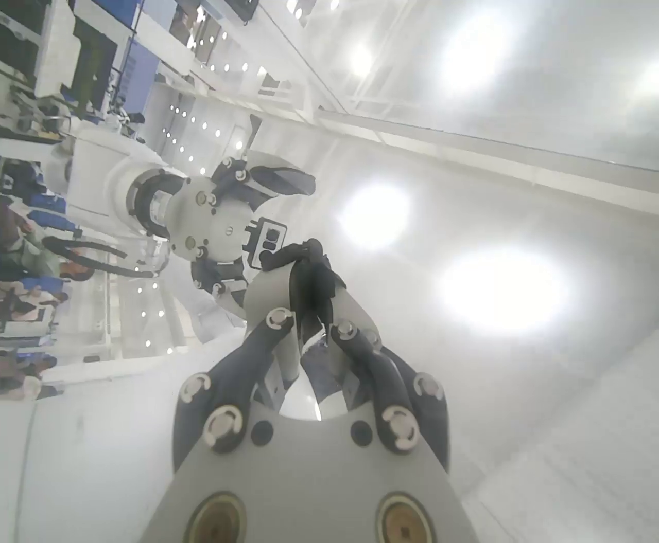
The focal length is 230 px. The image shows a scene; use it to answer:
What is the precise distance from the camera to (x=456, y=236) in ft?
7.069

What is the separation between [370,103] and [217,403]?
367.5 cm

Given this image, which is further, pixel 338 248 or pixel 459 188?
pixel 338 248

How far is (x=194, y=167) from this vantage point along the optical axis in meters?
6.330

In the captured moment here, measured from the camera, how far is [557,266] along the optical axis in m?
1.642

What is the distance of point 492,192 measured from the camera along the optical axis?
80.23 inches

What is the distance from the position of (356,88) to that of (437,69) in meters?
1.102

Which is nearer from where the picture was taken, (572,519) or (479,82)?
(572,519)

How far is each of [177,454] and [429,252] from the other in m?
2.567

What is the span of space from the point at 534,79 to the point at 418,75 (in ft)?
3.715

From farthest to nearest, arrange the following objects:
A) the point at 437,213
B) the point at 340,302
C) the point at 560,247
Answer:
the point at 437,213 > the point at 560,247 > the point at 340,302

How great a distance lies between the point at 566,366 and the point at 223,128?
7.375 m

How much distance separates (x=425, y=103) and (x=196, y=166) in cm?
599.8

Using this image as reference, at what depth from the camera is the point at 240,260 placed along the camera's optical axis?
0.202m

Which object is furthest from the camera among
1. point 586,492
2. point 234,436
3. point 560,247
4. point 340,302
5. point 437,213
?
point 437,213

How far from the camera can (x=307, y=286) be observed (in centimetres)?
12.8

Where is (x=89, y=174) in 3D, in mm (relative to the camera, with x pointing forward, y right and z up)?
(229, -226, 95)

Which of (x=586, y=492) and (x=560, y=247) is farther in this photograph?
(x=560, y=247)

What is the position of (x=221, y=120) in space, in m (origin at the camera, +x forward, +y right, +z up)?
(5.996, -2.498, 3.900)

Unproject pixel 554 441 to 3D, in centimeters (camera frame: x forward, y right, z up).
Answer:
(134.6, 138.9, -100.7)

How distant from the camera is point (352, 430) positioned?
0.063m

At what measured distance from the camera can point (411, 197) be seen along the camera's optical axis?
2531mm

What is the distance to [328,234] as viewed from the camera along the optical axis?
3330 millimetres
